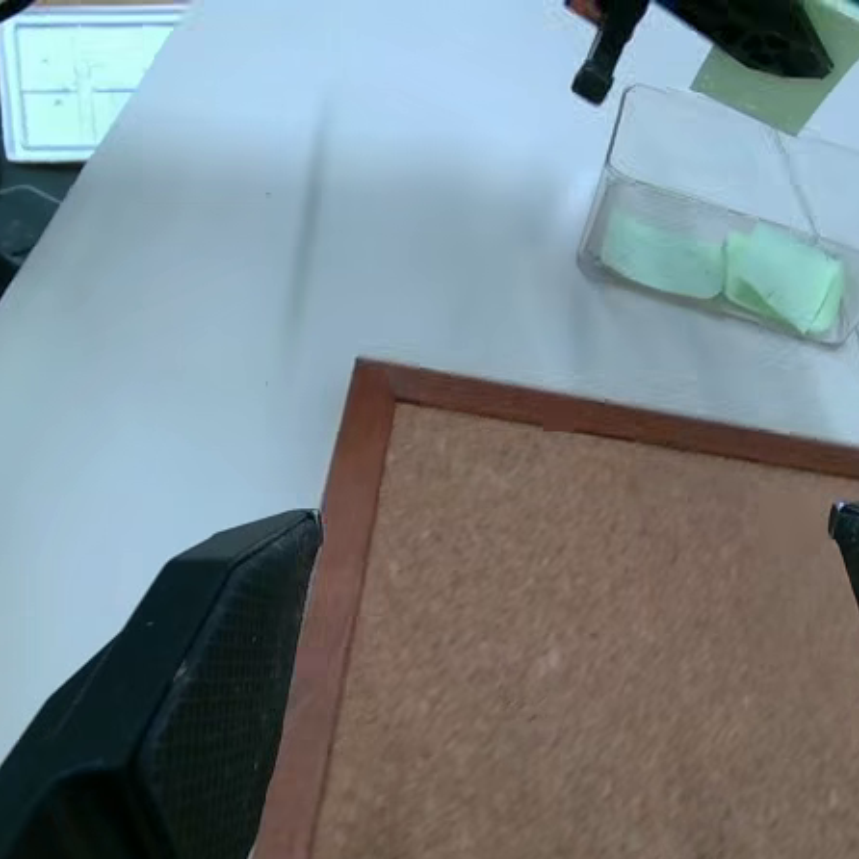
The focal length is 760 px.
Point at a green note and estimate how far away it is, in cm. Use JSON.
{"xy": [669, 260], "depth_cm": 39.7}
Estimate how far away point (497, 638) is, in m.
0.235
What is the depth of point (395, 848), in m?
0.193
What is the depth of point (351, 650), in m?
0.224
